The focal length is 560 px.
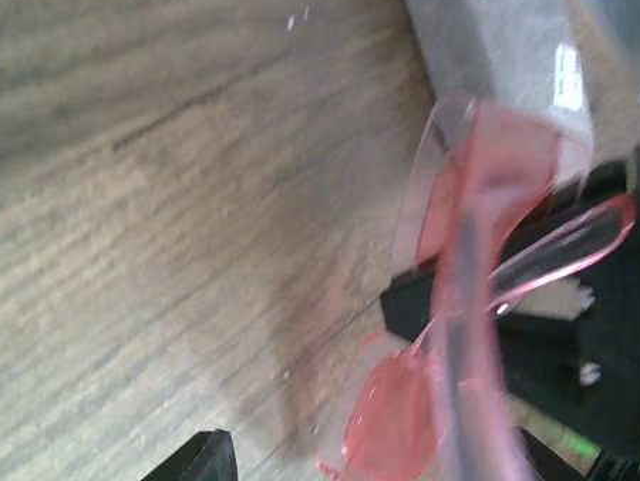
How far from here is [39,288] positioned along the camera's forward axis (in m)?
0.168

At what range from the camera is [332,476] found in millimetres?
227

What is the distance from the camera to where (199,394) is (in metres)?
0.195

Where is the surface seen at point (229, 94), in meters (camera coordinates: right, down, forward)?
(-0.031, -0.051, 0.200)

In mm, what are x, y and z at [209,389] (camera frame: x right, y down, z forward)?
(-39, 52, 197)

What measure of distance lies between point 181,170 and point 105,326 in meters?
0.056

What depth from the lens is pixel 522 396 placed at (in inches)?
5.94

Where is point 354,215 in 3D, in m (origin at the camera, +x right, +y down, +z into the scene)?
(0.015, -0.010, 0.231)

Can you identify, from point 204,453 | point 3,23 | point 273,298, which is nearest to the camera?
point 204,453

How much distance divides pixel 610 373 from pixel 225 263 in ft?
0.421

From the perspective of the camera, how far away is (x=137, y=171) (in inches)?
7.21

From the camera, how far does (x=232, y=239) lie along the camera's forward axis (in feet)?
0.661

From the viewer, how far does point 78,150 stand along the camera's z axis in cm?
17.4

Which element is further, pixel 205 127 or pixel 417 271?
pixel 205 127

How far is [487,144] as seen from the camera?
0.420ft

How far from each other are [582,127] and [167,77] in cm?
19.1

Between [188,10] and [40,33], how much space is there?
4.7cm

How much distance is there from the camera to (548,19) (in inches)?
9.60

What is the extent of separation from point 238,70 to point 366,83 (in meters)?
0.058

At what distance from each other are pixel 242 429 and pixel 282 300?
4.9 cm

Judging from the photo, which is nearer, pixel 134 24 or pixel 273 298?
pixel 134 24

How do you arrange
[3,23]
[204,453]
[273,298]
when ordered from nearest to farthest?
[204,453]
[3,23]
[273,298]

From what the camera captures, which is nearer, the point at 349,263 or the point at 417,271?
the point at 417,271
